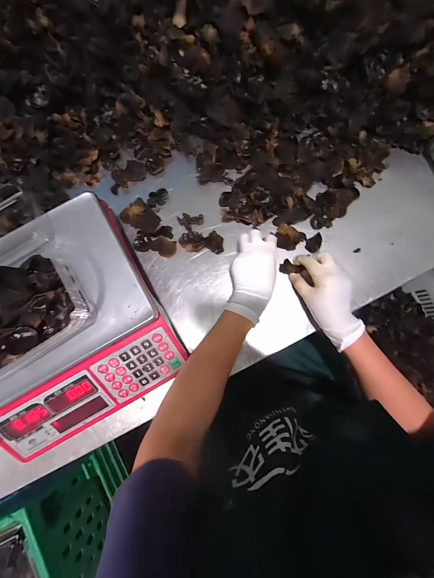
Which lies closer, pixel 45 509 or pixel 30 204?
pixel 45 509

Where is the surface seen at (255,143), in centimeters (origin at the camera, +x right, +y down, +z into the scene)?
(6.9, -26.4, 44.3)

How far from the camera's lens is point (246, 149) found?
45.1cm

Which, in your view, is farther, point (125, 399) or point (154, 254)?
point (154, 254)

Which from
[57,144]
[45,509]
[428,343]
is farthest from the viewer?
[428,343]

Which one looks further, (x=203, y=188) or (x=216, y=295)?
(x=203, y=188)

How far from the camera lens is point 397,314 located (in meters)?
0.737

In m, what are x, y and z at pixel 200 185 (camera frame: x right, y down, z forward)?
(-0.033, -0.206, 0.490)

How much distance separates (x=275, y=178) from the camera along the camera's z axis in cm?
44.9

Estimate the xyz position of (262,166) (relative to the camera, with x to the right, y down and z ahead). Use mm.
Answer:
(83, -226, 451)

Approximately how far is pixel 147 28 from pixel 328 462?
664 millimetres

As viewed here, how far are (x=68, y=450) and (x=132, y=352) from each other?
0.682ft

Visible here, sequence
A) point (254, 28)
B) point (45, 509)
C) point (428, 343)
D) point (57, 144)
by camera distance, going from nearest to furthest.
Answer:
point (254, 28)
point (45, 509)
point (57, 144)
point (428, 343)

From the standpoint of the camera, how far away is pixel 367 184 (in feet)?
1.496

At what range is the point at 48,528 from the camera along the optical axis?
38.7 cm

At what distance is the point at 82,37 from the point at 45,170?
22.8 centimetres

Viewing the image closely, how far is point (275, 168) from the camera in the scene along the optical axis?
451 millimetres

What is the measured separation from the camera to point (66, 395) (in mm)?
362

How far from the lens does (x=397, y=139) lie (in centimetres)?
46.6

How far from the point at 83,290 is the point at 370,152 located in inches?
21.79

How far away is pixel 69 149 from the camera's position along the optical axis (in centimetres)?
45.5

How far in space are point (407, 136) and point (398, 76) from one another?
0.098 m

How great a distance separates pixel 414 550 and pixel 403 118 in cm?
59.6
